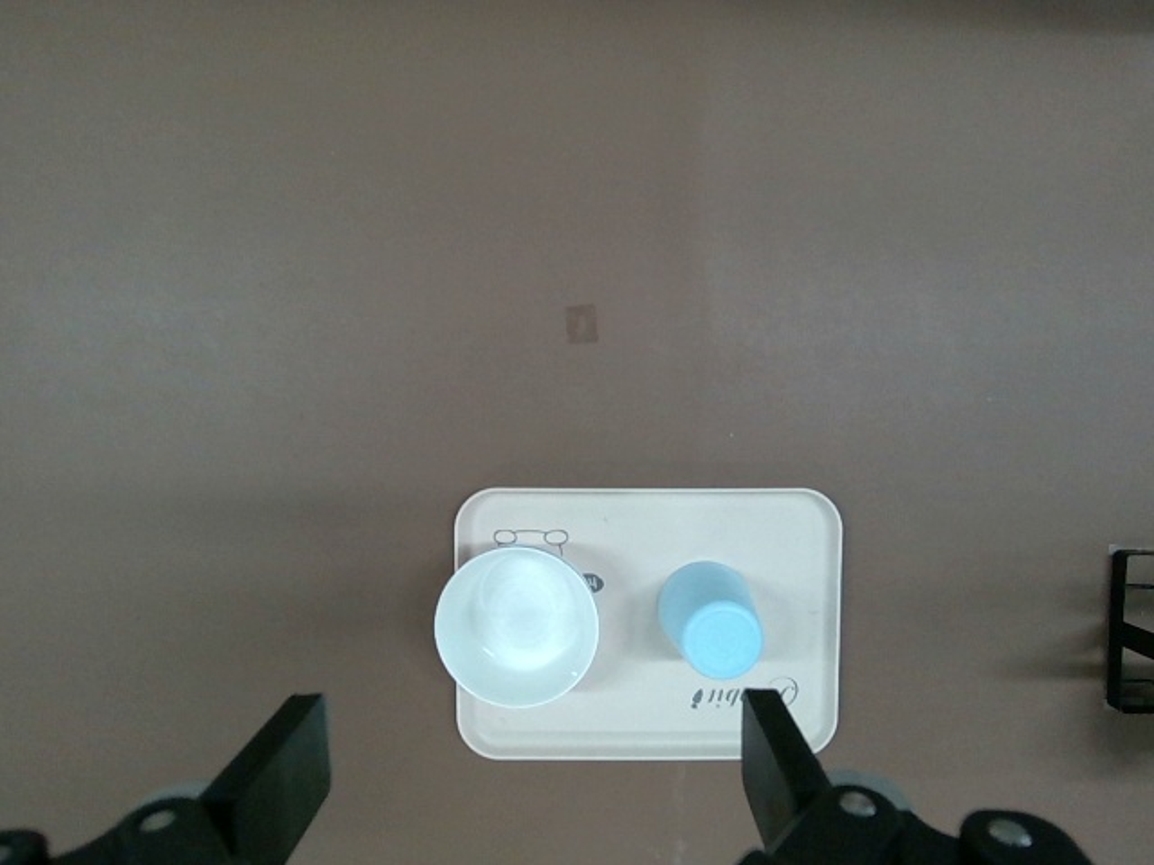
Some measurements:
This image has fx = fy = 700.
**Of the two, the light blue cup and the white bowl, which one is farther back?
A: the white bowl
B: the light blue cup**
A

**Tell me if the white bowl would slide into a 0.05 metres opening without touching the sides.
A: No
B: Yes**
A

**In three-dimensional space, how far apart are the light blue cup at (707,613) and the white bowl at (514,626)?
A: 0.064 metres
B: 0.100 metres
C: 0.158 metres**
C

